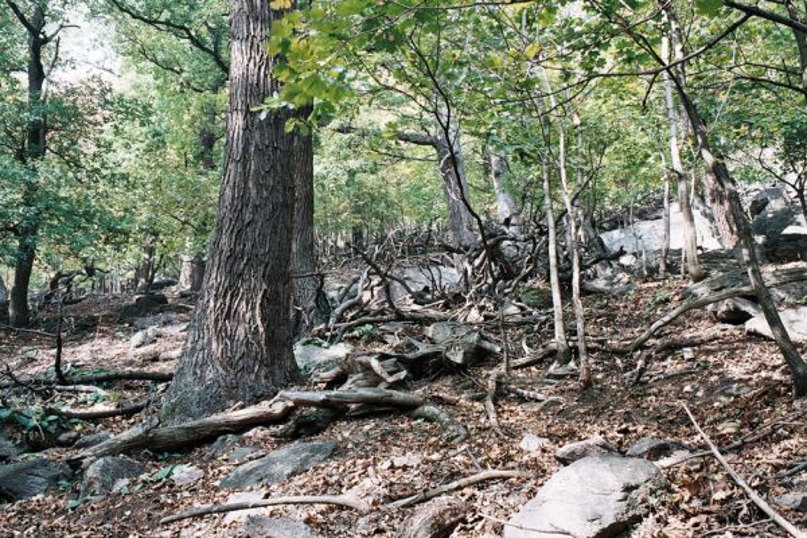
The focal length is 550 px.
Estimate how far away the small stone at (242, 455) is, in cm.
402.5
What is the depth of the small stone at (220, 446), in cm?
423.0
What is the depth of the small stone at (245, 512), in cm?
320.1
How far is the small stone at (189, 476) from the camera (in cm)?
379.3
